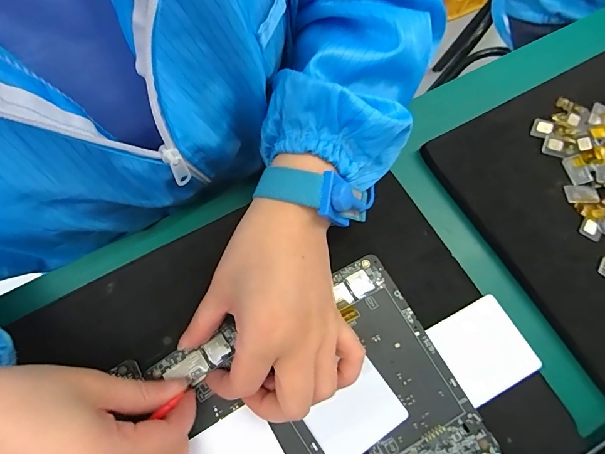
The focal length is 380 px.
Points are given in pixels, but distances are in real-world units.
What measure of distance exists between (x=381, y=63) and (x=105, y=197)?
0.610 feet

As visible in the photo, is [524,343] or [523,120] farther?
[523,120]

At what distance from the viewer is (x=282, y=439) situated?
229 millimetres

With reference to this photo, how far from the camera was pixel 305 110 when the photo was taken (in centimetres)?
21.8

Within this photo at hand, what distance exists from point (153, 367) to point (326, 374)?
11.6cm

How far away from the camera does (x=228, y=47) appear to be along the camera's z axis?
8.16 inches

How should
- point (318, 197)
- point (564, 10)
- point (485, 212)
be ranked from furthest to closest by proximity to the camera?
1. point (564, 10)
2. point (485, 212)
3. point (318, 197)

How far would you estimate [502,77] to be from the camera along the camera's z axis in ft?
2.54

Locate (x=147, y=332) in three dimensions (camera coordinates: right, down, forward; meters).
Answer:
(-0.113, 0.075, 0.258)

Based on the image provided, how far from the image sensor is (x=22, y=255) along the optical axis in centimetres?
26.3

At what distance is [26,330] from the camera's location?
0.22m

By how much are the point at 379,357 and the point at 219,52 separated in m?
0.21

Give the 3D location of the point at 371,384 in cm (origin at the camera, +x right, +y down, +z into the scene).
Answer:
(5.3, 12.7, 30.9)

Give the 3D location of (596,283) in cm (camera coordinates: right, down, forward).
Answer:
(22.1, 4.3, 31.1)

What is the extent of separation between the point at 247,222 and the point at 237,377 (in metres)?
0.09

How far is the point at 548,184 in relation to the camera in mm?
338

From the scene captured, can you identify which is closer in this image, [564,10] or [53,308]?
[53,308]

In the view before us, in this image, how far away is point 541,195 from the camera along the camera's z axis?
33.4 cm

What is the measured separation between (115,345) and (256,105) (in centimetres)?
19.0

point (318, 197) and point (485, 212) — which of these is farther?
point (485, 212)

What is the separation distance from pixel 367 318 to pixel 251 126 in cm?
15.6

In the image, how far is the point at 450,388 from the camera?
0.824ft

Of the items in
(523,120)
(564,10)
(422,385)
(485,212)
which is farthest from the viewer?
(564,10)
